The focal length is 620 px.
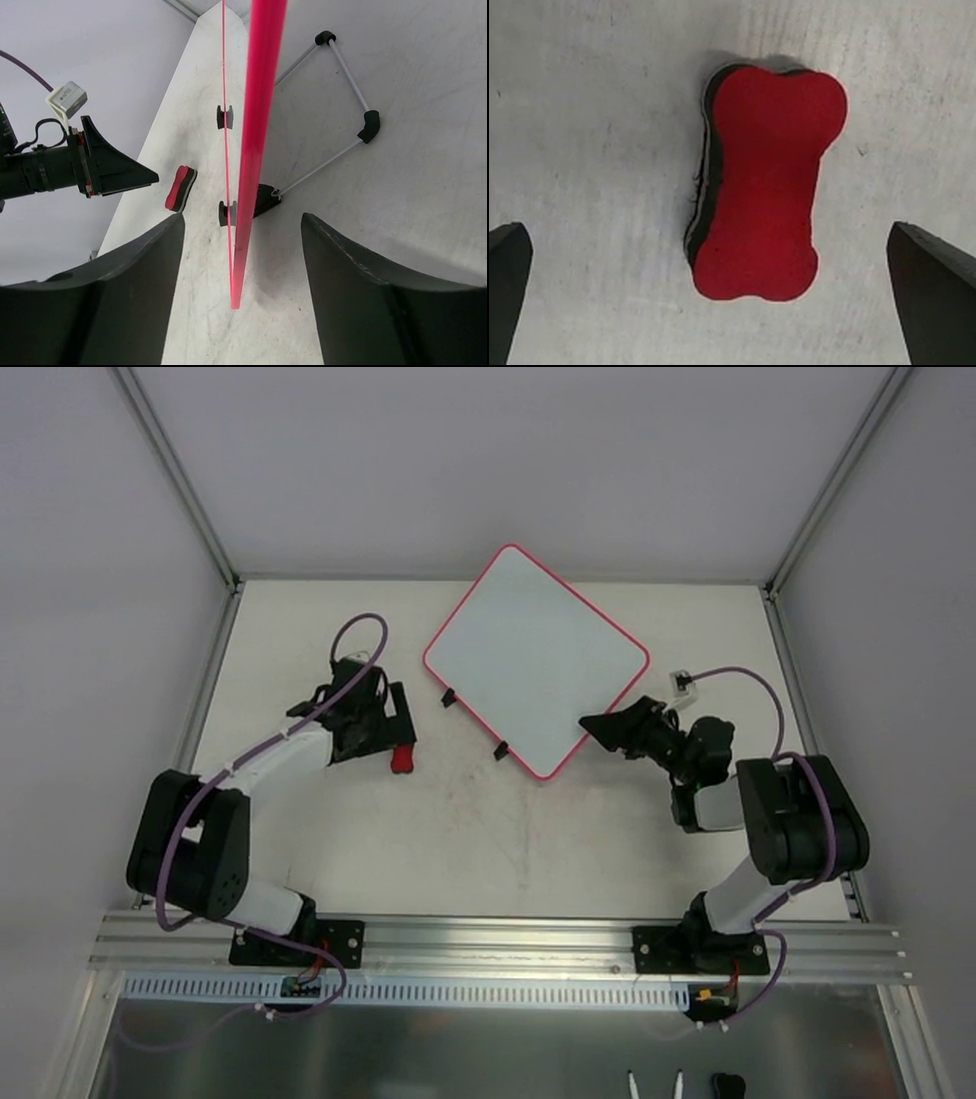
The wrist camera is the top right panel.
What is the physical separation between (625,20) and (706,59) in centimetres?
2.5

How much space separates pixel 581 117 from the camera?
17.7 centimetres

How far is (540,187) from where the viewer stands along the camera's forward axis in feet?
0.59

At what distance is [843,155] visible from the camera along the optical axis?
19.9 cm

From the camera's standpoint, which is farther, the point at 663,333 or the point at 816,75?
the point at 663,333

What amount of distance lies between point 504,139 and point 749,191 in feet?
0.23

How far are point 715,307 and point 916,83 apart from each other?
0.10 meters

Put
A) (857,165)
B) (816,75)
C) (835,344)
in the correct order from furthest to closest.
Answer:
(835,344) > (857,165) > (816,75)

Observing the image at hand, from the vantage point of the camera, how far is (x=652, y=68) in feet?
0.58

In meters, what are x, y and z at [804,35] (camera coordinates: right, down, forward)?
(0.021, -0.043, 0.183)

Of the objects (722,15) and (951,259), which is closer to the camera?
(951,259)

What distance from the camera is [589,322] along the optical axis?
0.653ft

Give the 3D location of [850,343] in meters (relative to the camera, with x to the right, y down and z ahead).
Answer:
(0.042, 0.057, 0.224)

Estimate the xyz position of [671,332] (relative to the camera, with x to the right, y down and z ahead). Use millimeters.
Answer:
(-20, 50, 207)

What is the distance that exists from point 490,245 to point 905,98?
0.13m

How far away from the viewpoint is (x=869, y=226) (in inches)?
8.26

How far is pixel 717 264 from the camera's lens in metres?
0.18

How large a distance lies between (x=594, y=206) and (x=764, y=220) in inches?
2.03

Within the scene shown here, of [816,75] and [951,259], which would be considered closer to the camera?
[951,259]

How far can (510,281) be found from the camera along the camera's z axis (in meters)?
0.14

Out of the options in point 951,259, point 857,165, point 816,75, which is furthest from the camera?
point 857,165

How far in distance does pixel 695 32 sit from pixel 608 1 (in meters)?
0.03

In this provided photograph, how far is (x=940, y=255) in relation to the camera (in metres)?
0.12
